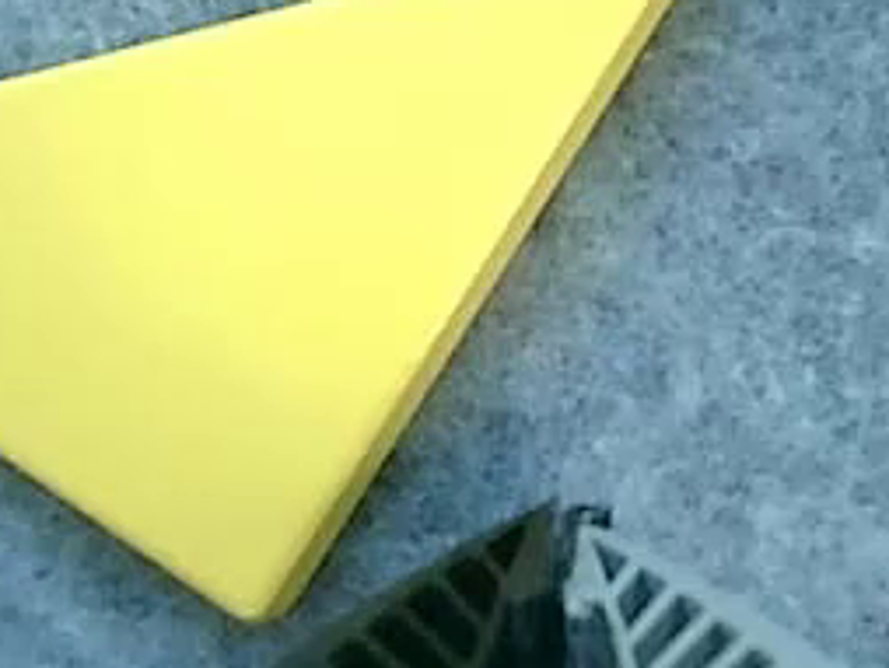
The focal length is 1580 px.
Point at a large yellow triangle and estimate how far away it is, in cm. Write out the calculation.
Location: (187, 264)
Edge pixels: (164, 39), (304, 580)
Size in the image = sqrt((304 - 164)**2 + (580 - 39)**2) = 559 px
Actual size ~ 4.5 cm
Distance = focal length * actual size / size in the image = 1580 * 4.5 / 559 = 12.7 cm
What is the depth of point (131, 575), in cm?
13.2
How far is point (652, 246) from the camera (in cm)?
12.9
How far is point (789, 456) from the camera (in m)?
0.13
